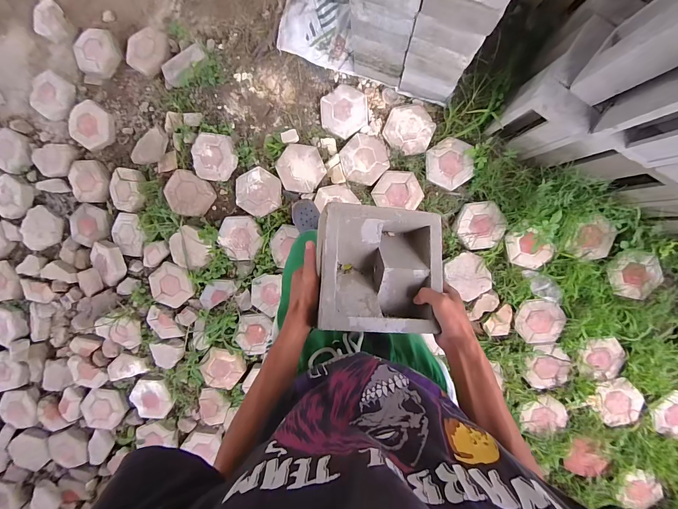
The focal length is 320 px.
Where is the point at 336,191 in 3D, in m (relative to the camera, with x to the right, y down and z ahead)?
(-0.012, -0.274, 1.387)

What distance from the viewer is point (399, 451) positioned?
0.294 m

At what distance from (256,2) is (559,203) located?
1482 mm

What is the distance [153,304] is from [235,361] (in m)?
0.481

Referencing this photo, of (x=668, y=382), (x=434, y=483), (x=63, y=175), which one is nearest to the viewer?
(x=434, y=483)

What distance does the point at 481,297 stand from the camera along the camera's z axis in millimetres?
1390

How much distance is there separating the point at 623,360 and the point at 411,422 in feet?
5.155

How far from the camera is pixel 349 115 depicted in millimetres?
1340

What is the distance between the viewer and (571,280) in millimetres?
1331

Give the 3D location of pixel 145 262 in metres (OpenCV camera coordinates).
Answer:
(-0.905, 0.039, 1.491)

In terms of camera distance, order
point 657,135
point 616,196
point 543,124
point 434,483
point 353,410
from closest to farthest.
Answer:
point 434,483 < point 353,410 < point 657,135 < point 543,124 < point 616,196

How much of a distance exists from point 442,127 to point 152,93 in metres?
1.321

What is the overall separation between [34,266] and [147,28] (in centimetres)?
125.2

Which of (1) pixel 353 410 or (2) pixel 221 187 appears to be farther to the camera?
(2) pixel 221 187

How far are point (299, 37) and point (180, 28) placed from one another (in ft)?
1.730

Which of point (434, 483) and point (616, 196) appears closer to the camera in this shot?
point (434, 483)

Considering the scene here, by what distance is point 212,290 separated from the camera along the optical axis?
1481 mm

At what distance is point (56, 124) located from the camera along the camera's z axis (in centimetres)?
155.8

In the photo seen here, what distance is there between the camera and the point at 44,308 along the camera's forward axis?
1.540 meters

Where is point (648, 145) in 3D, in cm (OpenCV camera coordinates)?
(86.8, -30.7, 89.2)

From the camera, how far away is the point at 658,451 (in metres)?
1.343

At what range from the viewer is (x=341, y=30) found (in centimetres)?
134.7

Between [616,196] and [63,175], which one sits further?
[63,175]
